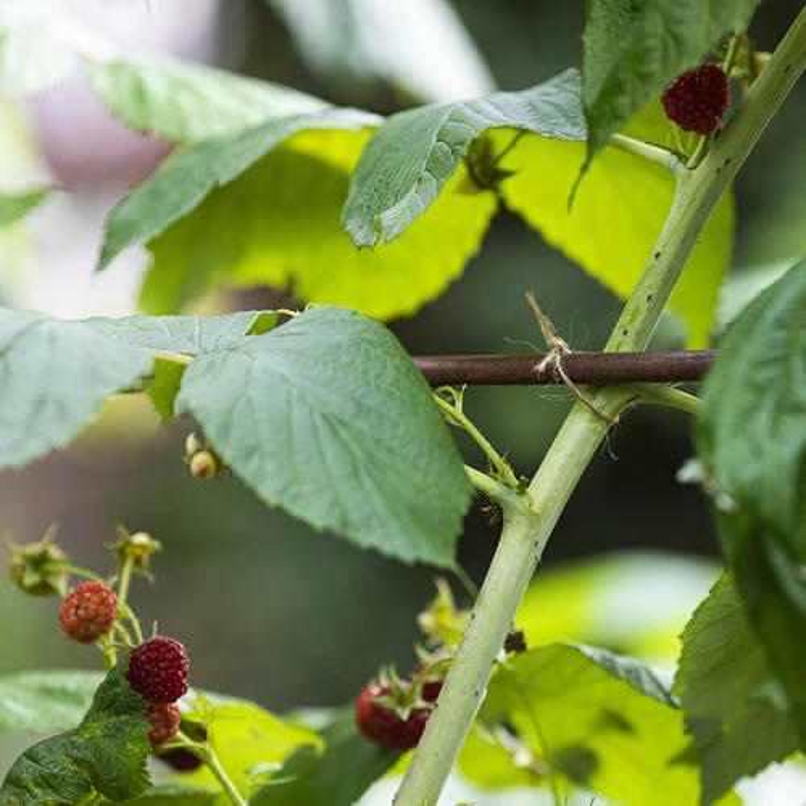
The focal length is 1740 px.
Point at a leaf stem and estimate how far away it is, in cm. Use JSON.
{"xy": [479, 440], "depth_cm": 43.9}
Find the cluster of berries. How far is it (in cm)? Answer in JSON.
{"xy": [144, 661], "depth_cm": 45.9}
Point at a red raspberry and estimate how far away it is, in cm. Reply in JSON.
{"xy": [387, 719], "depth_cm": 53.9}
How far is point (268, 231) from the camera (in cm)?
68.5
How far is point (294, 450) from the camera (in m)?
0.390
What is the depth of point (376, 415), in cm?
40.3
